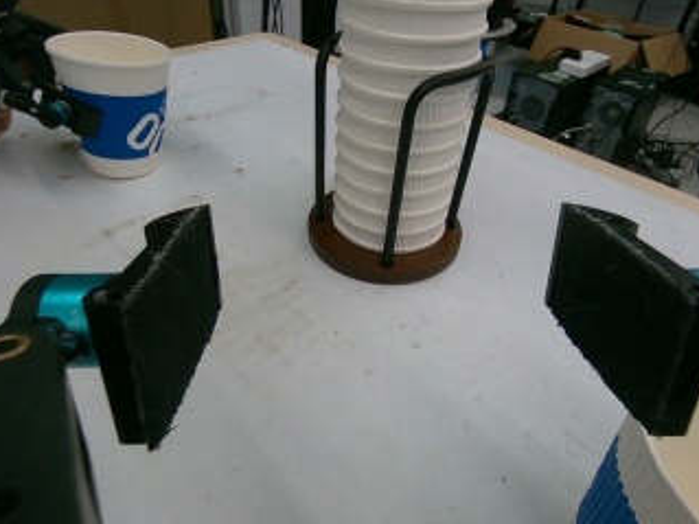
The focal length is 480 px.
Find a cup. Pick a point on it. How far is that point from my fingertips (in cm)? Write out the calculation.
Where the fingertips would meet: pixel (383, 296), depth ≈ 11.2 cm
Cup: pixel (112, 64), depth ≈ 31.9 cm
Forward = object depth − fingertip depth = 31.9 − 11.2 = 20.7 cm
Right of the fingertips ≈ -16.6 cm
Down from the fingertips ≈ -14.1 cm
Straight-line distance = √(forward² + right² + down²) = √(20.7² + (-16.6)² + (-14.1)²) = 30.0 cm
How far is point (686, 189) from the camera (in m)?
1.52
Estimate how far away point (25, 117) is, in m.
0.46
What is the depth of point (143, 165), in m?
0.38
